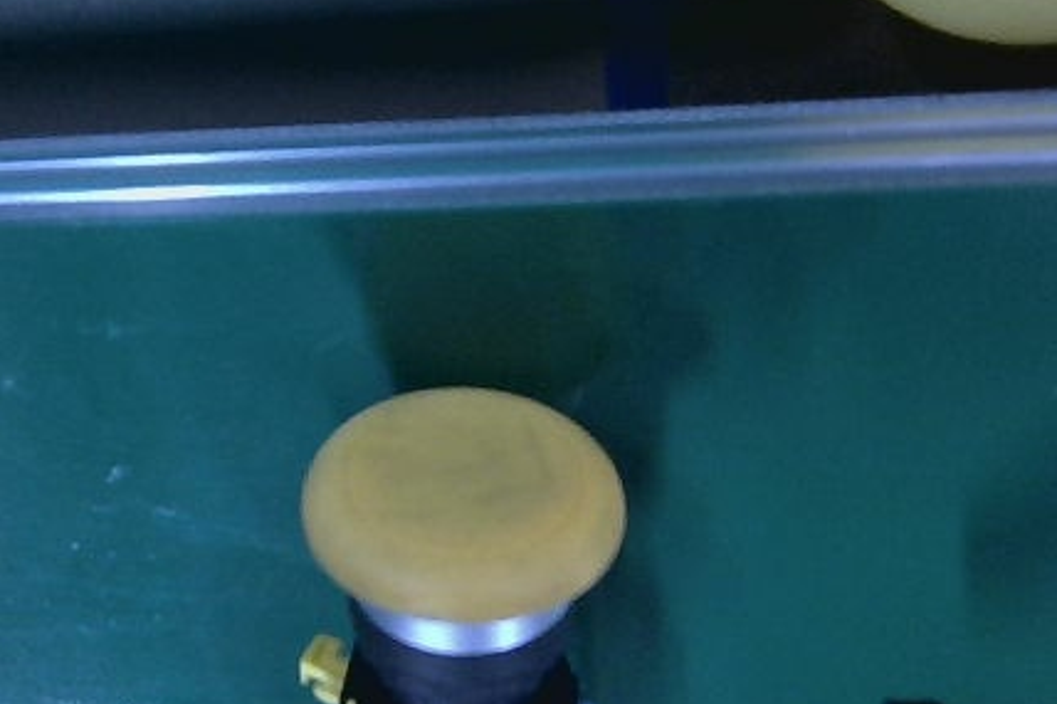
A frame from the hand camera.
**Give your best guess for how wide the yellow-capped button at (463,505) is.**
1.5 in or so.

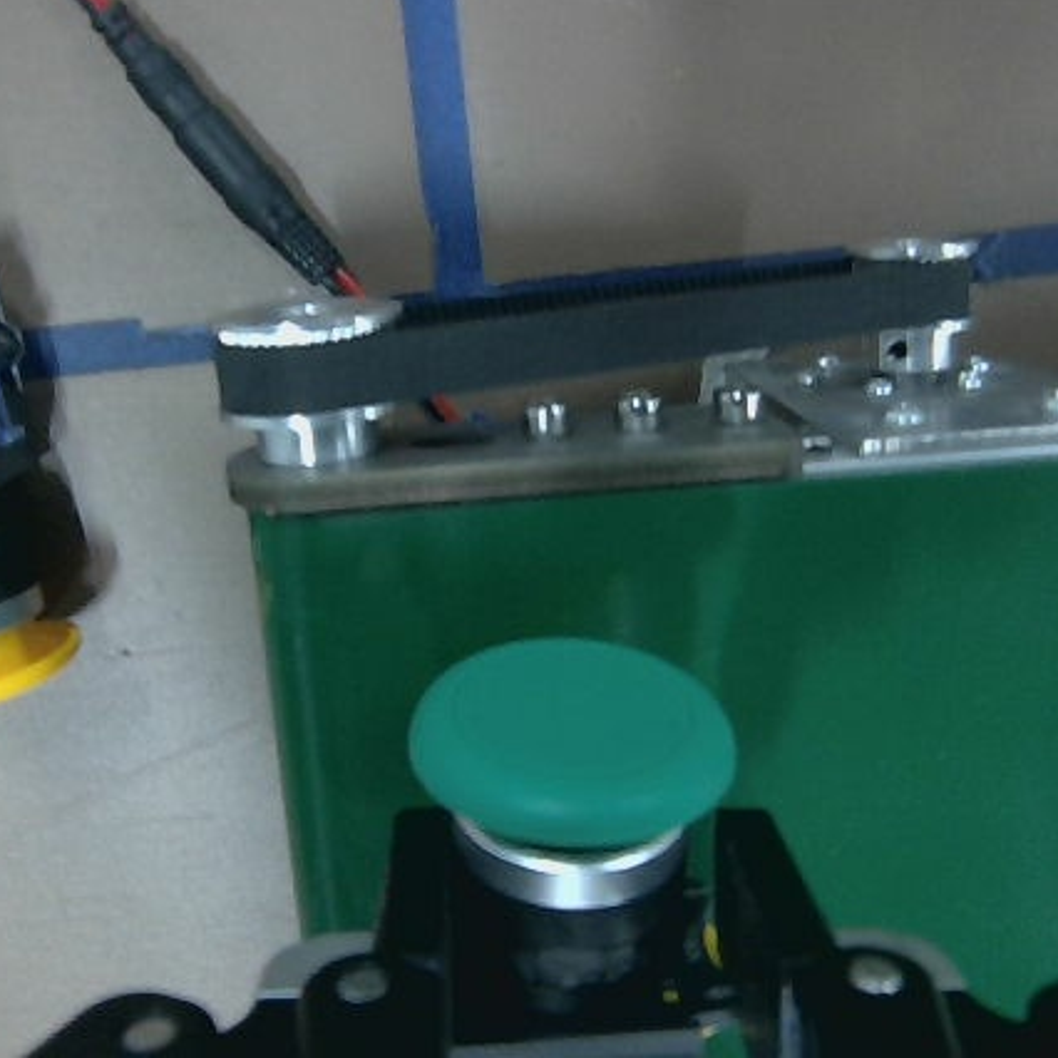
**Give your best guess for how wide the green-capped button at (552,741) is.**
1.5 in or so.

